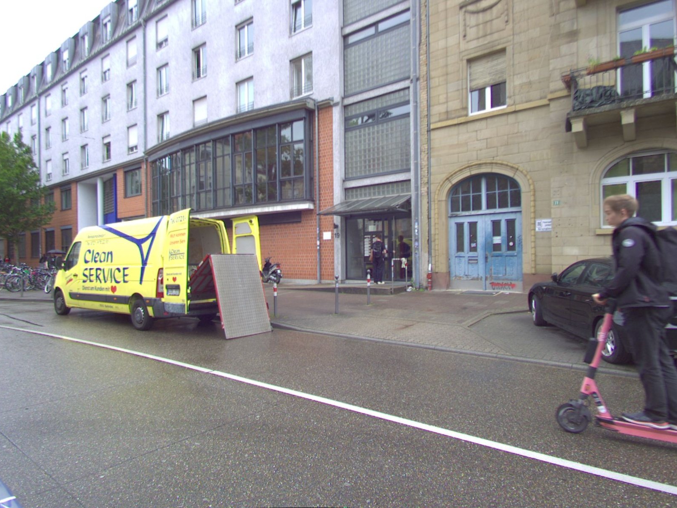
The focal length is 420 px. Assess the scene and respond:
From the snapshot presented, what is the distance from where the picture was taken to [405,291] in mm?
14126

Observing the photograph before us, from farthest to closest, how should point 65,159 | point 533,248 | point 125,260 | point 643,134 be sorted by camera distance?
point 65,159 → point 533,248 → point 643,134 → point 125,260

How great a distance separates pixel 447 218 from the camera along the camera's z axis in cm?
1447

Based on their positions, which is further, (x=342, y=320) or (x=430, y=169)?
(x=430, y=169)

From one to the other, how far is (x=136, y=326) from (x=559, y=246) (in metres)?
11.0

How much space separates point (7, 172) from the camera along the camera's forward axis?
2852 centimetres

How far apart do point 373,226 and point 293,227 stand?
11.3 ft

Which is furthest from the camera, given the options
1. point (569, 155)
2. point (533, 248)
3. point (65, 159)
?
point (65, 159)

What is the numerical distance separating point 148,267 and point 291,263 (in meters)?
9.85

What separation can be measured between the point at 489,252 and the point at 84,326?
1187cm

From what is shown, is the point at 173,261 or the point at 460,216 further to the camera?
the point at 460,216

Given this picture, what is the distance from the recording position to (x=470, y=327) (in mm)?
8626

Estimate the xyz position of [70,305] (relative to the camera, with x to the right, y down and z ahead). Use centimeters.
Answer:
(-733, 137, 1102)

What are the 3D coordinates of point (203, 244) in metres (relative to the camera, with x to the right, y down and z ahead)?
(-3.41, -0.22, 10.48)

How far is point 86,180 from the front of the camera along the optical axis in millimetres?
30470

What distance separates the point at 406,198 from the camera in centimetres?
1464

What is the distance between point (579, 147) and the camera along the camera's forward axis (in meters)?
11.7

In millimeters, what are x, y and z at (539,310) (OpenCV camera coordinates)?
(3946, 1092, 8633)

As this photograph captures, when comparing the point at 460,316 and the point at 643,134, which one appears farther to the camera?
the point at 643,134

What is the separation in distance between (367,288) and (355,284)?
216 centimetres

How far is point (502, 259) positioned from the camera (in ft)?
44.5

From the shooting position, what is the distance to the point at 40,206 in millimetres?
30923

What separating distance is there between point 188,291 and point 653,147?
11.5 meters
